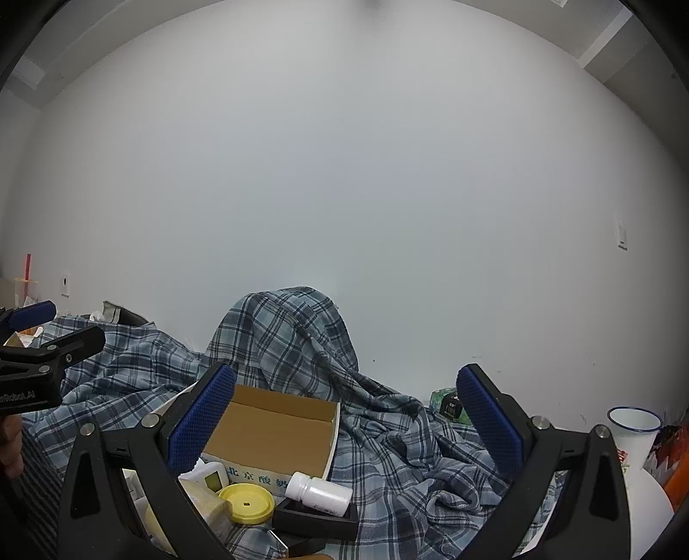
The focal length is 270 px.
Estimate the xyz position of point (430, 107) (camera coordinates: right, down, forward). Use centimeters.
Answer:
(23.7, -48.7, 56.5)

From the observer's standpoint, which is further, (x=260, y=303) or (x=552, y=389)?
(x=552, y=389)

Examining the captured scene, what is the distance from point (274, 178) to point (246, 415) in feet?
1.658

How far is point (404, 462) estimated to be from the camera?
309mm

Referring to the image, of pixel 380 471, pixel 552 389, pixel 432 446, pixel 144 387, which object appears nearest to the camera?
pixel 380 471

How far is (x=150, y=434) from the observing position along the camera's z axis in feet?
0.180

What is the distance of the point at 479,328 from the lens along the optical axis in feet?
1.826

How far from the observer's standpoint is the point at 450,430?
336 millimetres

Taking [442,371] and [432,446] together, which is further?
[442,371]

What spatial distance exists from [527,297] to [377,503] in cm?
58.7

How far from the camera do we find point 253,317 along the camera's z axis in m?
0.414

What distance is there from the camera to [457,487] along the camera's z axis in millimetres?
201

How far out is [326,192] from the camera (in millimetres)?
571

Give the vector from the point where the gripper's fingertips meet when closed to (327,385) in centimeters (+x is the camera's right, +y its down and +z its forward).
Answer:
(-2.7, 12.7, 29.8)

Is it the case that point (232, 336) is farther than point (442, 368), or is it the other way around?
point (442, 368)

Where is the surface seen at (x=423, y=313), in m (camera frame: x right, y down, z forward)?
(0.178, 0.054, 0.561)

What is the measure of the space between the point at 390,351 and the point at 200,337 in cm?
44.7

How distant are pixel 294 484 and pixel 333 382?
0.798 ft

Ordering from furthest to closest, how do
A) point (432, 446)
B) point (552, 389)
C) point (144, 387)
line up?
point (552, 389)
point (144, 387)
point (432, 446)

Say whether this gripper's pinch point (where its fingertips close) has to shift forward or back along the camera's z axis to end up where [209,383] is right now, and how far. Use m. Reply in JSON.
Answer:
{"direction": "back", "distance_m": 0.042}

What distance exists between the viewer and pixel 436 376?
555 mm

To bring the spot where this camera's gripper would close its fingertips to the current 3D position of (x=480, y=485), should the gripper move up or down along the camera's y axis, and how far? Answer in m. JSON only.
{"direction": "down", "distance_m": 0.175}

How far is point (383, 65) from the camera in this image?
569mm

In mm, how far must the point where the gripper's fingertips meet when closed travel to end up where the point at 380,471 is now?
256

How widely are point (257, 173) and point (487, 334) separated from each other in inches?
26.38

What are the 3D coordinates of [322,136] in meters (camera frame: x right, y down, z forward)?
(-0.048, -0.371, 0.573)

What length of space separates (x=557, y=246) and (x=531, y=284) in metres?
0.154
